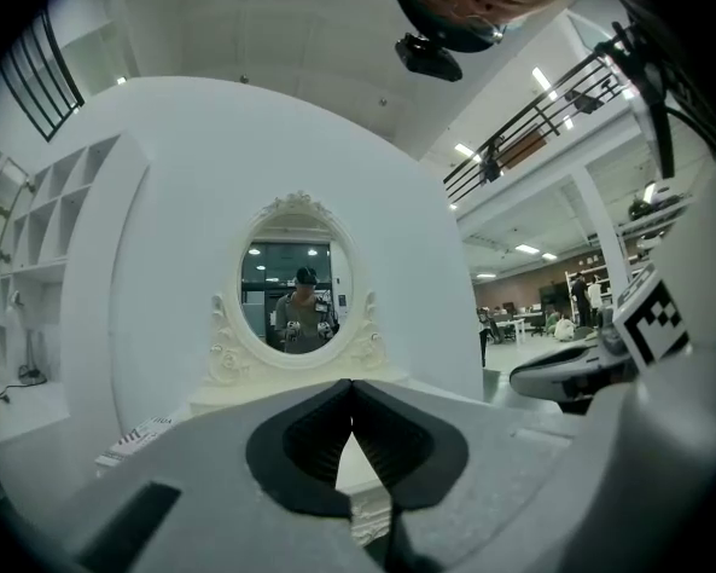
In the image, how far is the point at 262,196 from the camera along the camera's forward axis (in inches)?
27.01

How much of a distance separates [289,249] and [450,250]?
930mm

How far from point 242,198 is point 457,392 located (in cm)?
140.9

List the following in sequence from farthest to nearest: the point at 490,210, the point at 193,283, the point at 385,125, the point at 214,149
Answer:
the point at 385,125 > the point at 490,210 > the point at 214,149 > the point at 193,283

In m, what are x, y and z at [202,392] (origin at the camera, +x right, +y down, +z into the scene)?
(-0.499, 0.340, 0.420)

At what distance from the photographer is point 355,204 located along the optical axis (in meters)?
0.850

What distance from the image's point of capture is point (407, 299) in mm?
836

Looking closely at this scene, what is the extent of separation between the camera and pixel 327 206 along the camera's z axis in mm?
788

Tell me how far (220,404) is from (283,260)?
546 mm

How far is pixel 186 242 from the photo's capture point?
0.541 m

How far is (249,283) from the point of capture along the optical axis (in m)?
0.627

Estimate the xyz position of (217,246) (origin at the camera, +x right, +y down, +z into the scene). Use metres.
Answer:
(-0.533, -0.159, 0.583)

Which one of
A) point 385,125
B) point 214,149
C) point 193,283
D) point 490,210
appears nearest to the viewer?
point 193,283

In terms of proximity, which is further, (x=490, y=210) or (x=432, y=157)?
(x=432, y=157)

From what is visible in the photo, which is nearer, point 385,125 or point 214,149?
point 214,149

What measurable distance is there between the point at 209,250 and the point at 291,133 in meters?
0.799

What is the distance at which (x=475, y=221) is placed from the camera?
3.054 metres

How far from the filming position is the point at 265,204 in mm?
682

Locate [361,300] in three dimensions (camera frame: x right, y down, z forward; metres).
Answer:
(0.015, 0.056, 0.727)

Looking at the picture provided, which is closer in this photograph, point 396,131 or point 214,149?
point 214,149

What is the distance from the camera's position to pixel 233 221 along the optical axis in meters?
0.621

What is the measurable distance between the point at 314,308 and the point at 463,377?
88.4 centimetres

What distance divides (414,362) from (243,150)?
1326 millimetres
